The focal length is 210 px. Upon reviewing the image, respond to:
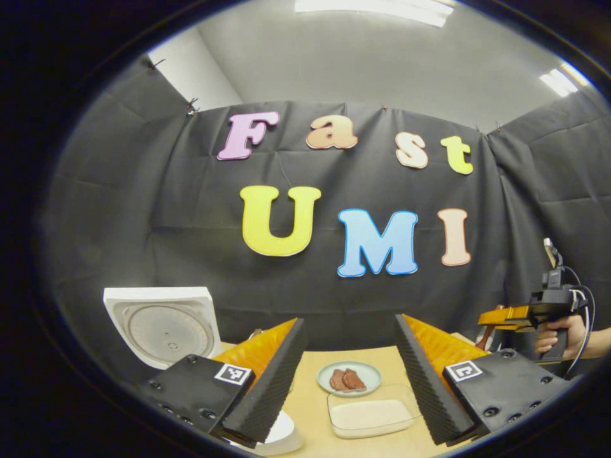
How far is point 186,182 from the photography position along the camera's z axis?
885 millimetres

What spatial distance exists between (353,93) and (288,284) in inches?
92.82

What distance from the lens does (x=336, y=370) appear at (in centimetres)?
54.4

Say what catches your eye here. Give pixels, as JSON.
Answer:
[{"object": "table", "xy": [310, 394]}]

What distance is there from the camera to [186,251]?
0.83m

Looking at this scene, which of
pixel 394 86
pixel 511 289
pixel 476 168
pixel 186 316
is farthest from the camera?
pixel 394 86

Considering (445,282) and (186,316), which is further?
(445,282)

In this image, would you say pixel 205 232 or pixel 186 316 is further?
pixel 205 232

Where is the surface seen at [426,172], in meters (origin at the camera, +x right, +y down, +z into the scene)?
(0.552, -0.312, 0.793)

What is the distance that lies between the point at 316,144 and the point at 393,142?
0.37 meters

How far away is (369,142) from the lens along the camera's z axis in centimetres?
84.2

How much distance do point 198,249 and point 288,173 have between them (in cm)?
55.9

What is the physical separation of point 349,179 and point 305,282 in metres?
0.53

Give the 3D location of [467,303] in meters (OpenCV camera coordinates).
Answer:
(0.761, 0.422, 0.689)

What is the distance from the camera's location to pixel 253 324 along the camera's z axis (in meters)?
0.79

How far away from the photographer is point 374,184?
2.678ft

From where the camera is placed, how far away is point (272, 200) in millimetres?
855

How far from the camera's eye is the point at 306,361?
64.3 centimetres
